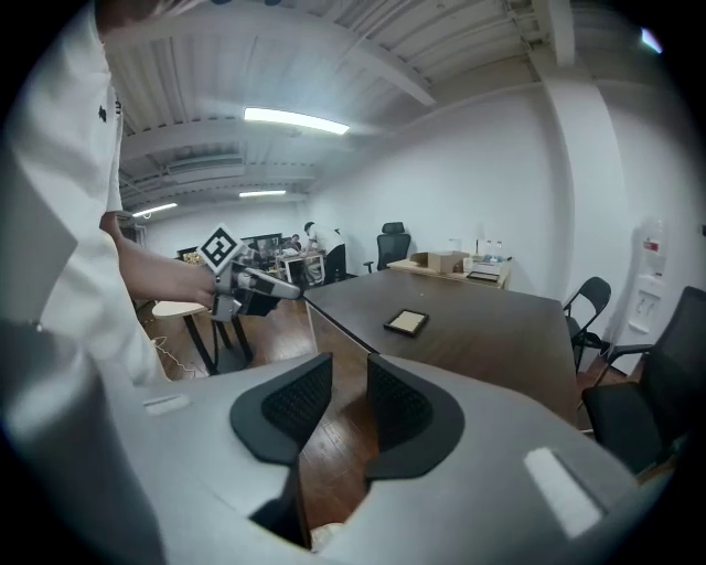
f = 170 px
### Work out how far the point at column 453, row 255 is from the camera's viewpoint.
103.2 centimetres

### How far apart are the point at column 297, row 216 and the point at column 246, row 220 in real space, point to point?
145.5 centimetres

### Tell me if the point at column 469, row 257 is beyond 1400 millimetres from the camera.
no

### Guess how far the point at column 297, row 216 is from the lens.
468.8 centimetres

